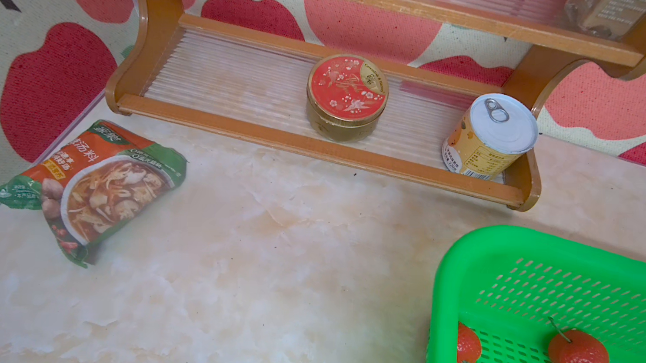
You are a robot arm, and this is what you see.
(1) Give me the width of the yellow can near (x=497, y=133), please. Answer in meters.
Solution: Roughly 0.068 m
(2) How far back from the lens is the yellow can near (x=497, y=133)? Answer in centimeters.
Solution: Roughly 31.0 cm
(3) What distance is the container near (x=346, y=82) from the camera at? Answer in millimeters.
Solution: Roughly 350 mm
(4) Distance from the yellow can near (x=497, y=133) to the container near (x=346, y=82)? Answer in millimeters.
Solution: Roughly 174 mm
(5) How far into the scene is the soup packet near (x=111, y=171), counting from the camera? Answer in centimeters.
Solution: Roughly 29.5 cm
